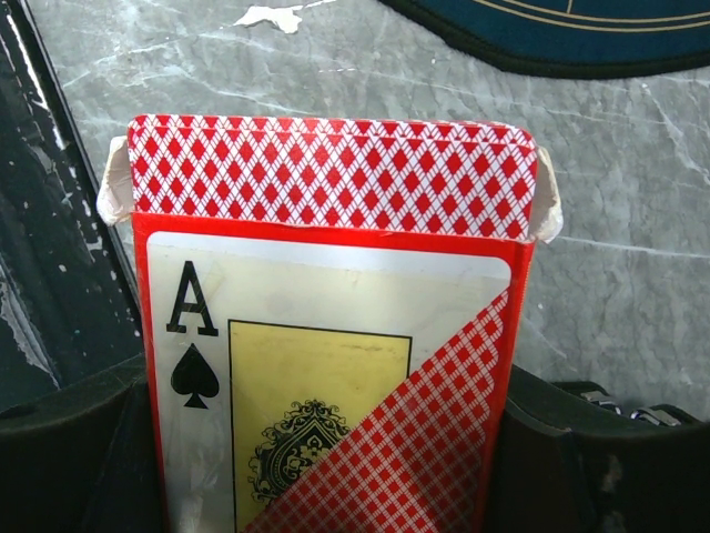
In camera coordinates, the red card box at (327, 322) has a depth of 7.9 cm.
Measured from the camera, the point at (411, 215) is 7.3 cm away.
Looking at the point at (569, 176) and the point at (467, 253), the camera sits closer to the point at (467, 253).
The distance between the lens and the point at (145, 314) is 8.3 cm.
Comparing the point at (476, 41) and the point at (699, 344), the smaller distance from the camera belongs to the point at (476, 41).
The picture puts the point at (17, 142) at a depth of 26.4 cm.
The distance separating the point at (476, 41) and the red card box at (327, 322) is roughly 24.2 cm.
